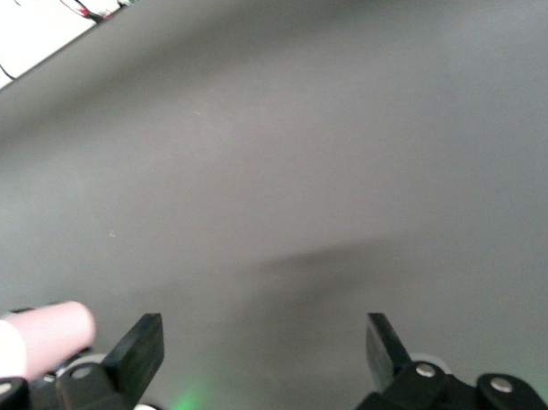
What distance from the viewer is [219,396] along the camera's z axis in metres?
0.873

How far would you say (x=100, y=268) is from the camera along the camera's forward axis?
91.0 centimetres

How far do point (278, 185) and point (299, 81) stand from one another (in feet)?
0.629

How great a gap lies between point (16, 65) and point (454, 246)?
3.390ft

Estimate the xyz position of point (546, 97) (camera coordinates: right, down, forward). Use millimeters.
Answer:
(387, -153, 480)

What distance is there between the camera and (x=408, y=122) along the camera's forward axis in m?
0.554

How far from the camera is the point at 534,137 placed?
49.7cm

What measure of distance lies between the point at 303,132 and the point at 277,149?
0.060m

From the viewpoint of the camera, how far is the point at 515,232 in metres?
0.538

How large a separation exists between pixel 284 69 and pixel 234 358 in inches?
25.46

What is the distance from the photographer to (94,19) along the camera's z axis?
0.720 m

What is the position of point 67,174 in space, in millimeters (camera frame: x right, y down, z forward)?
(-510, -76, 864)

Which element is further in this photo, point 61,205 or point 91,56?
point 61,205

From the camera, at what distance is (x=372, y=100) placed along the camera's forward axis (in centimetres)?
56.5

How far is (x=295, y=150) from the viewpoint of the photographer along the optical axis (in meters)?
0.635

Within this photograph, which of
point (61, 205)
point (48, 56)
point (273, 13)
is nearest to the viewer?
point (273, 13)

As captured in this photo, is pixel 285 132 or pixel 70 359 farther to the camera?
pixel 285 132

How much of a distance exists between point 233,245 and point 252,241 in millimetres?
49

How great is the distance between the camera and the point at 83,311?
0.414 m

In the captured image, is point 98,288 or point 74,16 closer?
point 74,16

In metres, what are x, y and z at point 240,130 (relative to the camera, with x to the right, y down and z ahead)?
(-0.064, -0.142, 0.665)

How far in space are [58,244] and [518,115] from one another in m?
1.068

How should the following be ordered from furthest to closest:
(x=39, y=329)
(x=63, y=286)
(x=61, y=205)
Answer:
(x=63, y=286)
(x=61, y=205)
(x=39, y=329)
